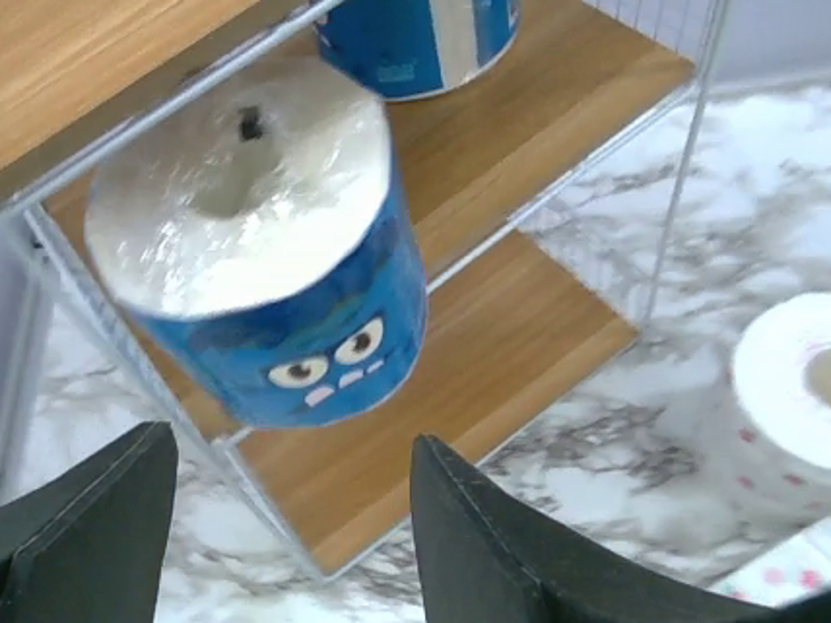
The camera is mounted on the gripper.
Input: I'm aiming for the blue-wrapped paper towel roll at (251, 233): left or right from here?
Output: left
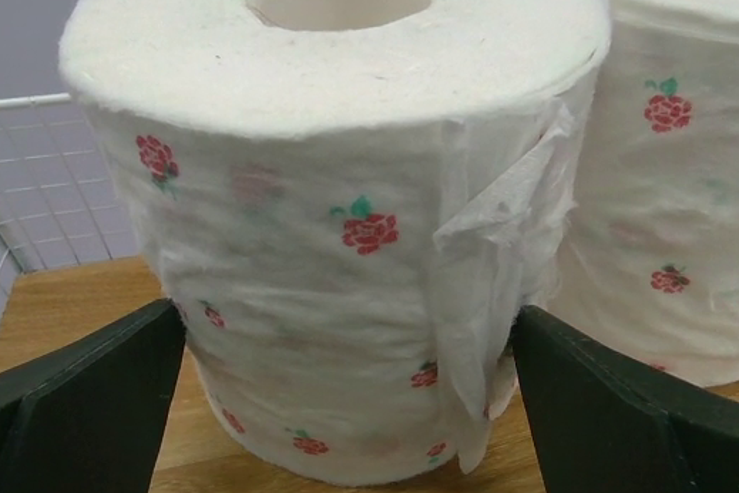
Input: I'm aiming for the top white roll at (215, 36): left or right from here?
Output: left
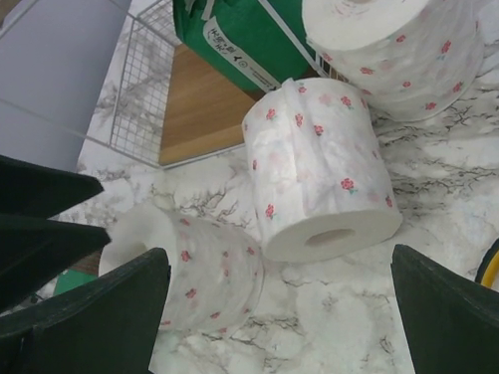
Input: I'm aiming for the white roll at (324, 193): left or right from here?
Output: right
